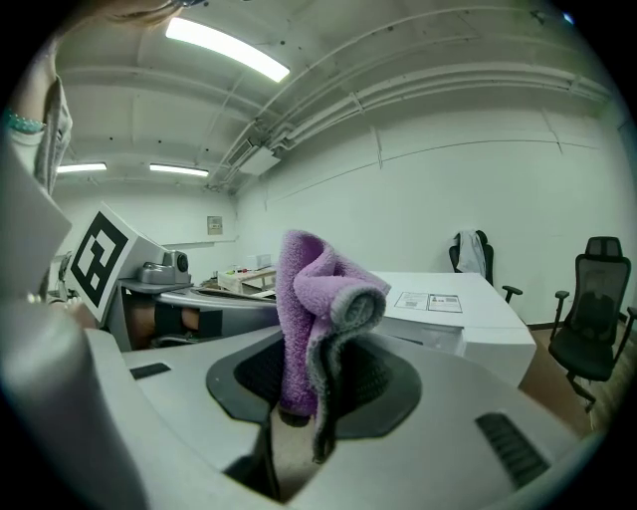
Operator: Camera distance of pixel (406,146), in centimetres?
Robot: It's about 149.7 cm away.
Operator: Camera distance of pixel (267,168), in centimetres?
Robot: It's about 292.7 cm away.
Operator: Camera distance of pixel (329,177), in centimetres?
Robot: It's about 224.8 cm away.
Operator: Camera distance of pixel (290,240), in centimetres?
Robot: It's about 11.1 cm away.
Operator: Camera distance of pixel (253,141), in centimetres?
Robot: It's about 219.1 cm away.
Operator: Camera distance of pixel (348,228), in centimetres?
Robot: It's about 213.2 cm away.
